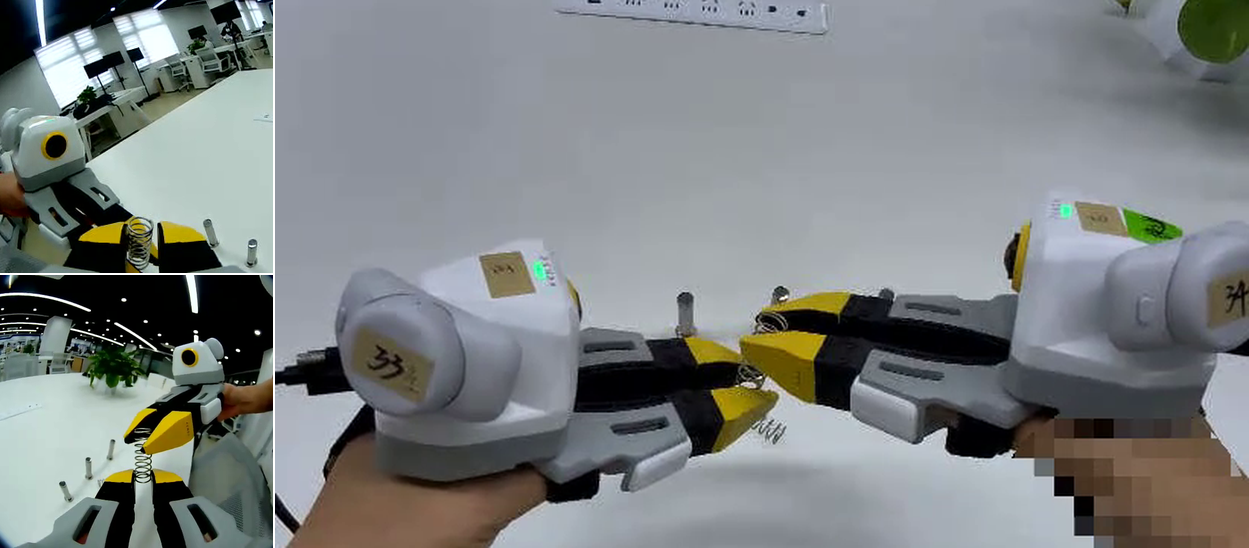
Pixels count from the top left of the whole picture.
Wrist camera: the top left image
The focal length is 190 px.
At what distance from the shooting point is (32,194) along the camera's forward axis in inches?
6.31

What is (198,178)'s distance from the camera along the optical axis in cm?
39.8

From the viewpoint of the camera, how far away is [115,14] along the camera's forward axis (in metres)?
4.418

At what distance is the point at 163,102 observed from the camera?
427.4 cm

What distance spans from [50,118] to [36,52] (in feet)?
15.807

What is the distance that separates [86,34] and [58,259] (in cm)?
478.7

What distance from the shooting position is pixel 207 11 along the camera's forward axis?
539.6 centimetres

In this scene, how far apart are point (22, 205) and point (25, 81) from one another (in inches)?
184.02

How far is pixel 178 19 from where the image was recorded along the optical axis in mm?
5088

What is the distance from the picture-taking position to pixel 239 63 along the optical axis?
316.9cm

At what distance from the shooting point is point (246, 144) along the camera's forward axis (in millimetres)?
414

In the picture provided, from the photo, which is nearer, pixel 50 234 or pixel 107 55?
pixel 50 234

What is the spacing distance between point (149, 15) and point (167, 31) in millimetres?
741

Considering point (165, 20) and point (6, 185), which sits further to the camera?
point (165, 20)

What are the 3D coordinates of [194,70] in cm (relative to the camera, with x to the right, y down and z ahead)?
(124.8, -141.1, 373.9)

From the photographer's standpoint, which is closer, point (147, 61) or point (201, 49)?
point (201, 49)

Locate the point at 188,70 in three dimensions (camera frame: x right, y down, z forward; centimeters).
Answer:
(113.9, -146.2, 384.4)
